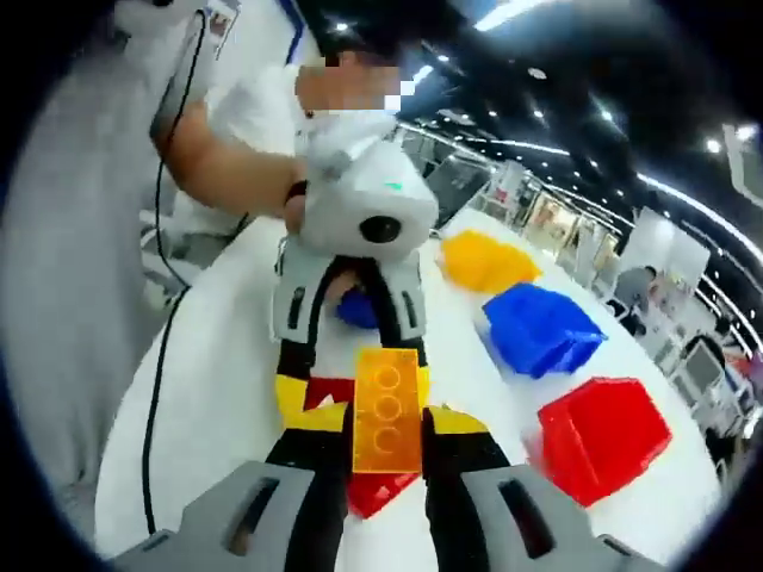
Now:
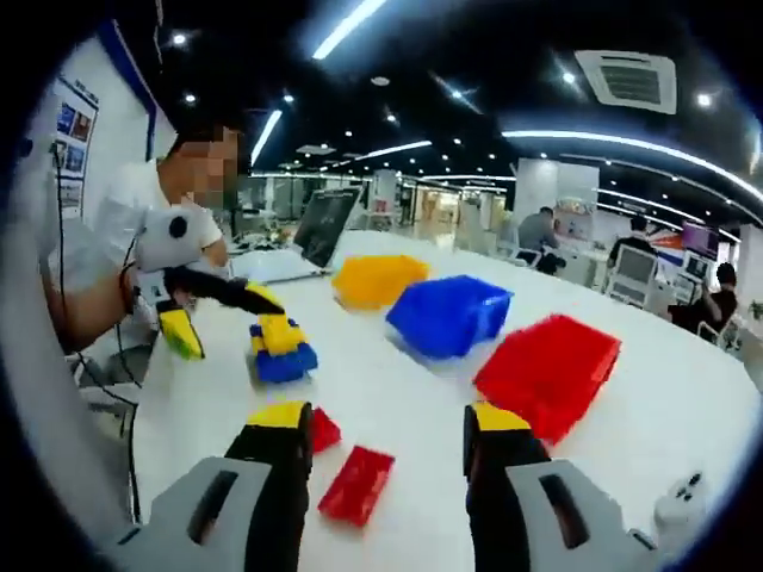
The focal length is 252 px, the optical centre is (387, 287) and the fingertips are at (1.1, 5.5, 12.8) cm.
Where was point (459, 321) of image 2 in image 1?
[550, 341]
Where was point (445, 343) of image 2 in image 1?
[526, 358]
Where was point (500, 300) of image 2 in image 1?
[593, 339]
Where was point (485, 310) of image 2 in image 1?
[577, 342]
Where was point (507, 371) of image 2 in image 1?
[575, 414]
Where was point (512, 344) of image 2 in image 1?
[591, 390]
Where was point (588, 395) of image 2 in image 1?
[630, 476]
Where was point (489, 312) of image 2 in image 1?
[576, 346]
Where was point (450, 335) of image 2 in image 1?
[534, 351]
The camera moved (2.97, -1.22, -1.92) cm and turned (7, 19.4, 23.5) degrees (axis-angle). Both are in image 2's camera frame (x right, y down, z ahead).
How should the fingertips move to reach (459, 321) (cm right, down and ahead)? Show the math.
Match in image 1: (550, 341)
Lens distortion: too large to triangulate
Depth ≈ 29.7 cm
Right of the camera ≈ 8.9 cm
Down from the camera ≈ 4.1 cm
From the fingertips = (right, down, depth) - fingertips = (8.9, 4.1, 29.7) - (1.1, 5.5, 12.8) = (7.8, -1.4, 16.9) cm
Between the fingers? no
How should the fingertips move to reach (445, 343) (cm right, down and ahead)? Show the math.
Match in image 1: (526, 358)
Lens distortion: too large to triangulate
Depth ≈ 29.9 cm
Right of the camera ≈ 7.2 cm
Down from the camera ≈ 6.9 cm
From the fingertips = (right, down, depth) - fingertips = (7.2, 6.9, 29.9) - (1.1, 5.5, 12.8) = (6.1, 1.4, 17.1) cm
Between the fingers? no
